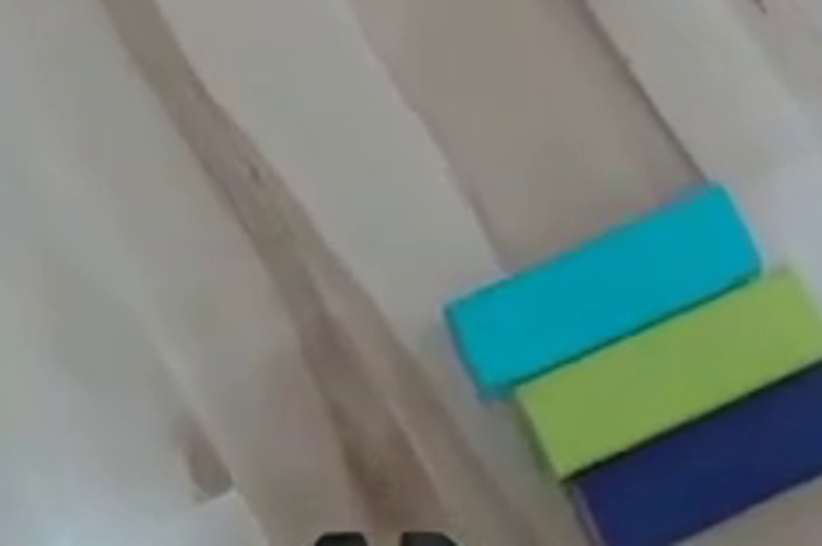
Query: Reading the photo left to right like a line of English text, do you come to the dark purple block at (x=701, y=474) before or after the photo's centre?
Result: after
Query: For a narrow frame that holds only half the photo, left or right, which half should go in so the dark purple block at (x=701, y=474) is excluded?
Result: left
